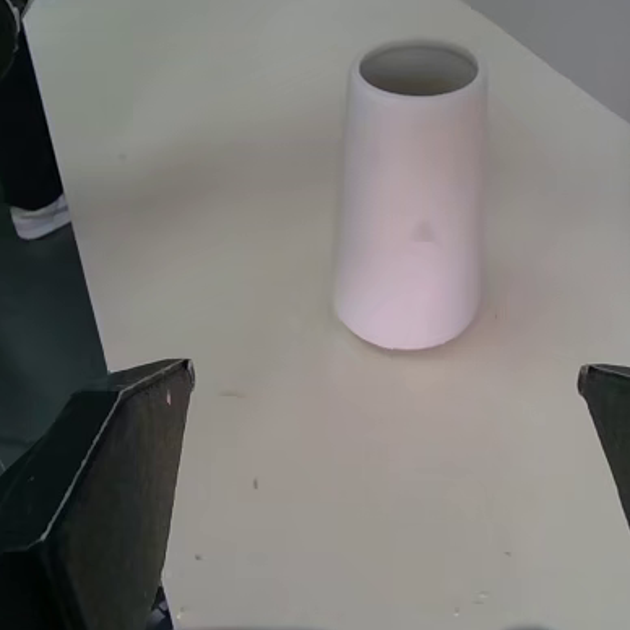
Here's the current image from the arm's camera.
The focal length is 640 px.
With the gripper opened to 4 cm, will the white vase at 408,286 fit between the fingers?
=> no
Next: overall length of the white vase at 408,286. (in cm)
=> 14.6
